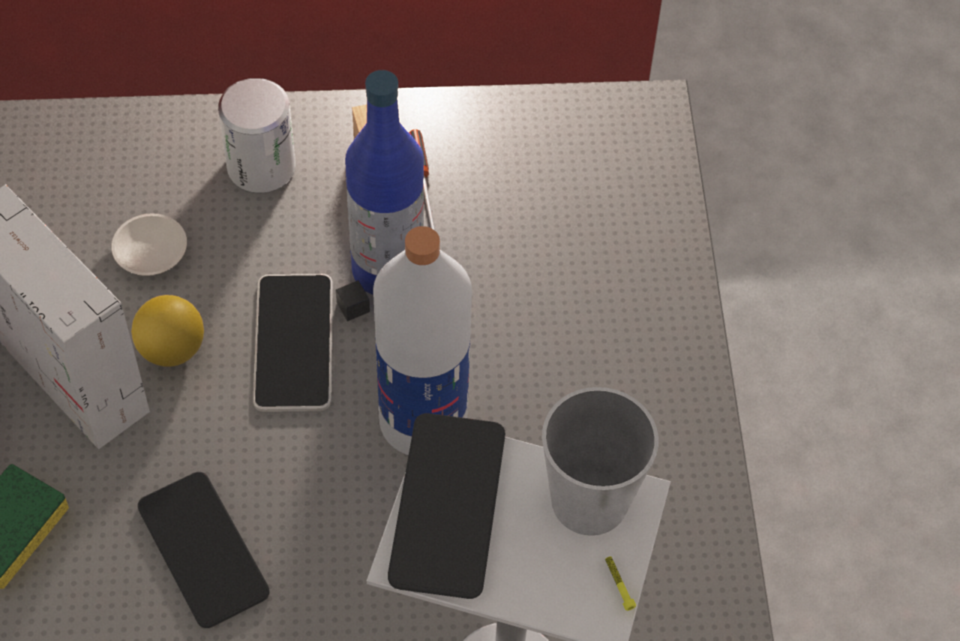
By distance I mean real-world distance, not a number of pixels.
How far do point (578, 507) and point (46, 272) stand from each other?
0.587 metres

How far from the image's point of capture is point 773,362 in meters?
2.769

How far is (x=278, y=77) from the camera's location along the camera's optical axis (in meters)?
2.355

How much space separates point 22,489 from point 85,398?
4.45 inches

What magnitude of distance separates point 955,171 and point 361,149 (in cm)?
154.7

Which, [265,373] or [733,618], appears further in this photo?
[265,373]

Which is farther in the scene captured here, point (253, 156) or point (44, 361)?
point (253, 156)

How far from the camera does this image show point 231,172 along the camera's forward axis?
193.9cm

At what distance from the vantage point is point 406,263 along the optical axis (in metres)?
1.563

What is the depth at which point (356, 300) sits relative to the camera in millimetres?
1851

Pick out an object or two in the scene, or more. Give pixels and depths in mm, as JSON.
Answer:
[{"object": "cup", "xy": [597, 455], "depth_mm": 1412}, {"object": "phone", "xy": [447, 507], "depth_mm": 1400}]

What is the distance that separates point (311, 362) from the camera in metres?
1.831

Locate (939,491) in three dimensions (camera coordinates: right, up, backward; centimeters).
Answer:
(67.5, -25.1, -265.8)

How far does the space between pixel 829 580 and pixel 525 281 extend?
0.911 meters

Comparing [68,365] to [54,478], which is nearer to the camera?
[68,365]

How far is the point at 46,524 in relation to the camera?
5.629ft

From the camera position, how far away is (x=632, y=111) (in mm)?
2025

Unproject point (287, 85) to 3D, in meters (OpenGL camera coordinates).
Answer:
(-0.252, 0.308, -2.369)
